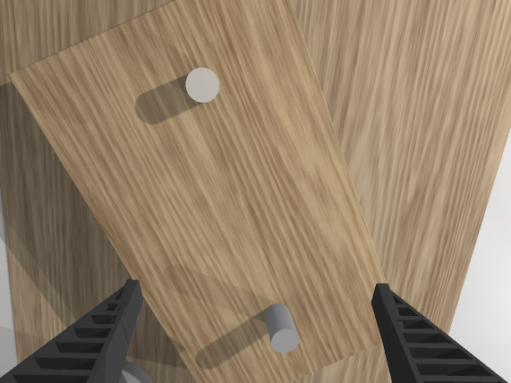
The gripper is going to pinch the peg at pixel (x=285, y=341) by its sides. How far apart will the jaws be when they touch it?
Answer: 1.5 cm
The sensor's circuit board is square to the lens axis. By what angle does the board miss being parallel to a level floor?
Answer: 16°
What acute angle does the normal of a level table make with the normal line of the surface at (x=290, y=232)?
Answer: 0°
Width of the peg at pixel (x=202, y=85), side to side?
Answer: 1.4 cm
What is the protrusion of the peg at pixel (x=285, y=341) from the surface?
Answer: 2.5 cm
